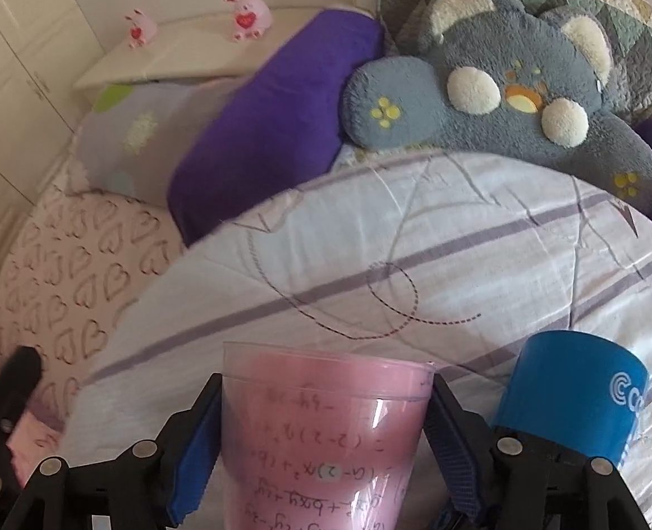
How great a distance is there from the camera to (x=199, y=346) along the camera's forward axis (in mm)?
170

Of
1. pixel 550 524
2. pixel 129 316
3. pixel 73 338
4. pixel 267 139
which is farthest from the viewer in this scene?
pixel 73 338

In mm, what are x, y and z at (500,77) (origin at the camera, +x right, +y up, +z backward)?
(307, 339, -493)

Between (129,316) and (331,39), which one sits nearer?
(129,316)

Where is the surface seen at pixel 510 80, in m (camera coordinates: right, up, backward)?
(0.323, 0.334, -0.487)

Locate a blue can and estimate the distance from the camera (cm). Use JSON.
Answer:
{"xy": [572, 403], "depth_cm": 8.8}

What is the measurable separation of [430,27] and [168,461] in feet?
2.35

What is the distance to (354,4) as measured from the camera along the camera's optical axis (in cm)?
63.2

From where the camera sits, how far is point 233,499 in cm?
8.0

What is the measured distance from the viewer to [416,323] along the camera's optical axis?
0.535 feet

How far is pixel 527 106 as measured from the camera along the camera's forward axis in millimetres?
498

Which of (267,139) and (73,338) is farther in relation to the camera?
(73,338)

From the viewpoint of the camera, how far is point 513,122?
1.723 feet

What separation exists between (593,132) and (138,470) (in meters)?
0.73

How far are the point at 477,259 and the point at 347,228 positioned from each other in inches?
2.90

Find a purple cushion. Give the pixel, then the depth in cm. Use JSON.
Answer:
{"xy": [269, 117], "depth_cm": 47.1}

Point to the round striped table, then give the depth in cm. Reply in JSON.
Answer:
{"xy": [443, 257], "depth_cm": 17.7}

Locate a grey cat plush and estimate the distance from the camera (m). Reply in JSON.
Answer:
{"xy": [499, 94], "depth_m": 0.508}

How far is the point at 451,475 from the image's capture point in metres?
0.08

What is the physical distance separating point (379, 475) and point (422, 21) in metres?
0.73

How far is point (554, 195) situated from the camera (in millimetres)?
190

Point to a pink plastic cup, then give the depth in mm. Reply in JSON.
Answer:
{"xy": [320, 465], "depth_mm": 74}
